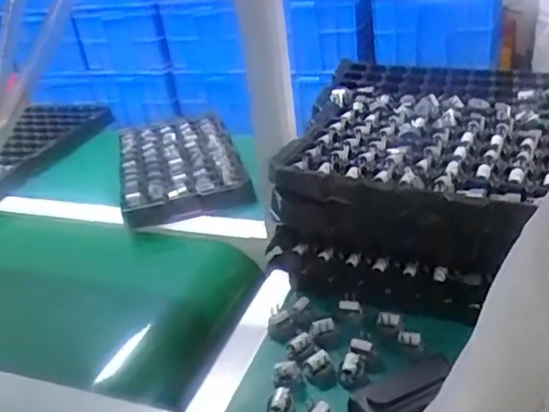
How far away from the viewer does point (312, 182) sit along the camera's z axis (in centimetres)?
66.2

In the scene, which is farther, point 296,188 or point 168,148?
point 168,148

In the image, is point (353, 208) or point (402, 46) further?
point (402, 46)

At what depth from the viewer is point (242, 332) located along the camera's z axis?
2.441 feet

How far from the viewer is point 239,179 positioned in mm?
986

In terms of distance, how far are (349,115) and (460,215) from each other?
26.5cm

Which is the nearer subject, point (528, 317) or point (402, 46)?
point (528, 317)

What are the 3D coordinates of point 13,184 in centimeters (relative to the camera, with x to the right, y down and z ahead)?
(-53.5, -4.5, 124.9)

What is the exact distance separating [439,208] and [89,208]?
2.078ft

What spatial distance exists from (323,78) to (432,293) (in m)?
2.24

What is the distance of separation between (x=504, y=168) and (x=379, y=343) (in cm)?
22.5

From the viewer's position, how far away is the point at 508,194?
0.60m

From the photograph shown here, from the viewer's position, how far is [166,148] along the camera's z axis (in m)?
1.11

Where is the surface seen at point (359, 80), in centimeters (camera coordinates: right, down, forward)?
(13.7, -20.3, 98.6)

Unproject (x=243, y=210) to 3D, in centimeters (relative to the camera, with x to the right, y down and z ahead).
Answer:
(-4.8, 0.7, 94.2)

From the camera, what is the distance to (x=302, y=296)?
0.69 meters

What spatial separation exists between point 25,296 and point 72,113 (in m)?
0.47

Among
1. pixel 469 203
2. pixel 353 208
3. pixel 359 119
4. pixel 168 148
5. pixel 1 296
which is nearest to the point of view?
pixel 469 203

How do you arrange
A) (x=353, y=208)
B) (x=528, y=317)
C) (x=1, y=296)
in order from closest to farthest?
(x=528, y=317), (x=353, y=208), (x=1, y=296)

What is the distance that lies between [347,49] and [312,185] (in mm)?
2210

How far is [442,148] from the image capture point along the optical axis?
70.0cm

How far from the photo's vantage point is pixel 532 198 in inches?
23.26

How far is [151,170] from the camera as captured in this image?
1.03 meters
